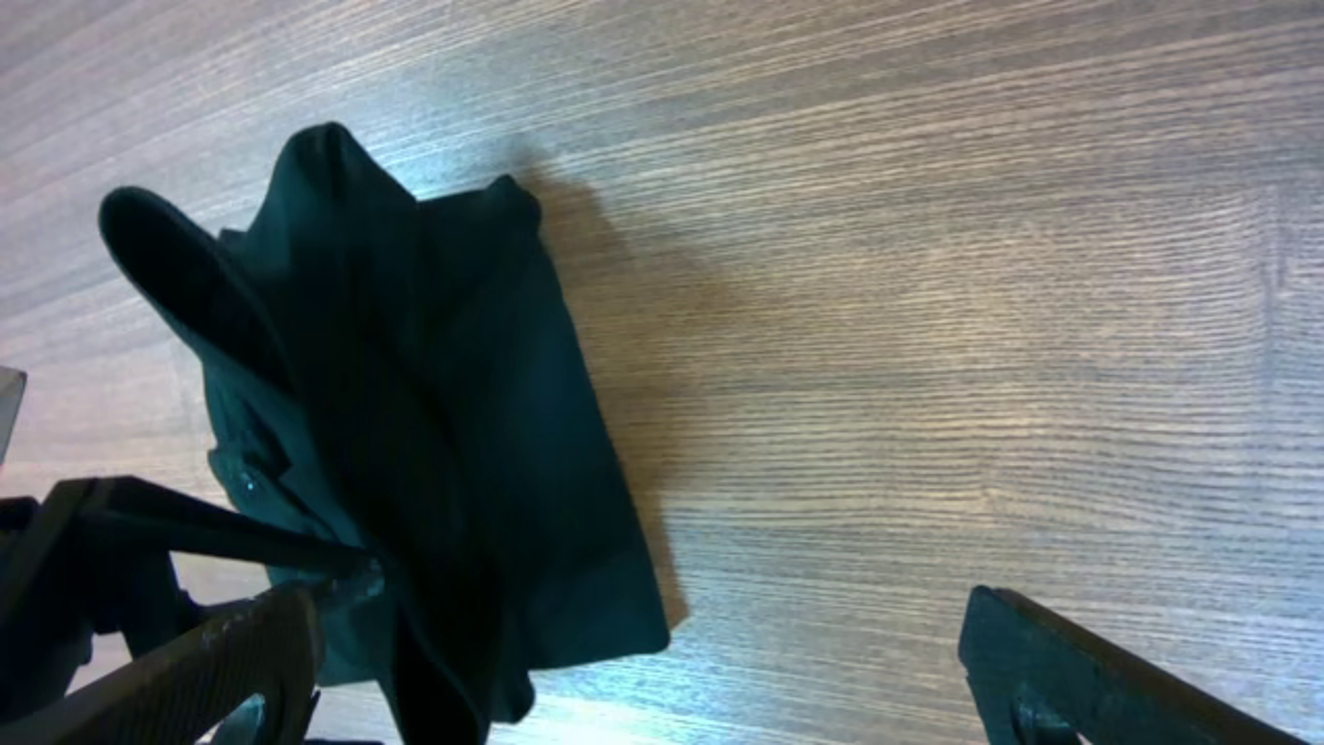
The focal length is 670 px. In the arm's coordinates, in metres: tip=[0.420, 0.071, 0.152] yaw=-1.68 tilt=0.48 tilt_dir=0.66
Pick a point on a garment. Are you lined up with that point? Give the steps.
Garment: at (485, 495)
Going straight down, the gripper lands at: (808, 430)
Gap right in the image ≈ -0.129 m
Gap up in the image ≈ -0.034 m
Image right, in the arm's axes = (cos(yaw), sin(yaw)) = (cos(-1.68), sin(-1.68)) = (-0.109, -0.994)
Image up, in the arm's axes = (-sin(yaw), cos(yaw)) = (0.994, -0.109)
Move = gap right × image right + gap up × image up = -0.129 × (-0.109, -0.994) + (-0.034) × (0.994, -0.109) = (-0.020, 0.132) m
New position = tip + move = (0.420, 0.071) + (-0.020, 0.132) = (0.400, 0.203) m
Distance to move = √((-0.020)² + 0.132²) = 0.134 m
Lined up (within 0.02 m)? 0.134 ≥ 0.02, so no
